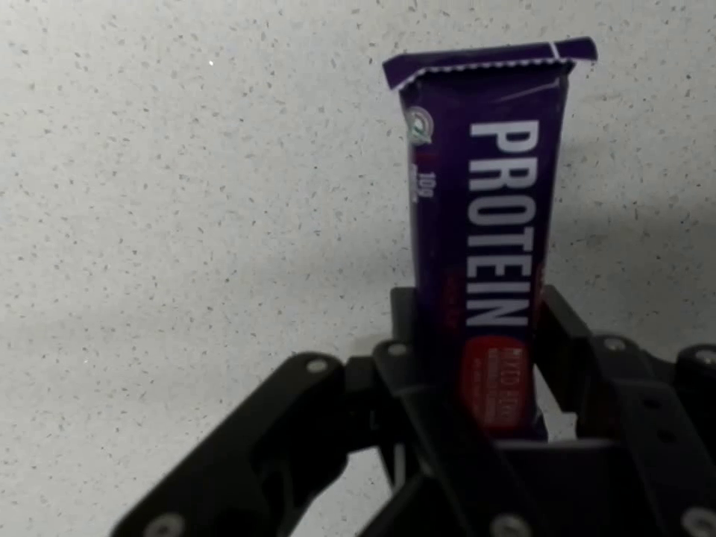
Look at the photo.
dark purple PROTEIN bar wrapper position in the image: (489, 201)
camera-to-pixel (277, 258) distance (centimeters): 29
